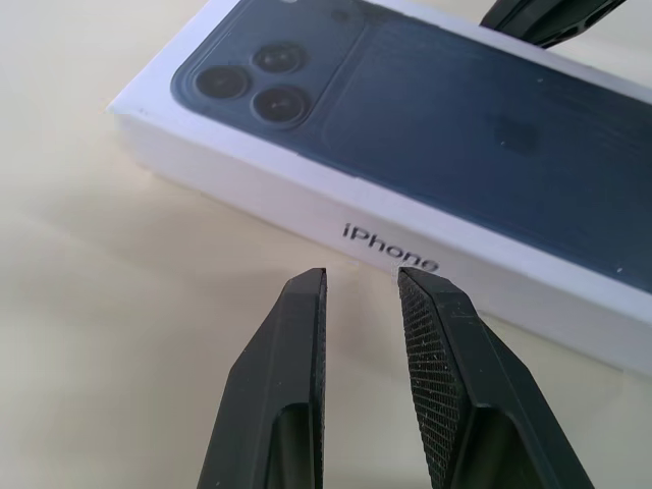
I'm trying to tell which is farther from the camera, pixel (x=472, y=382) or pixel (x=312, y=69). pixel (x=312, y=69)
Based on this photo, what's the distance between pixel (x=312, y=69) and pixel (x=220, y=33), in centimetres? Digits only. 3
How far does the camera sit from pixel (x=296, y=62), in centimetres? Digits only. 12
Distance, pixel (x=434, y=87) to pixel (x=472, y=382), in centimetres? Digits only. 9
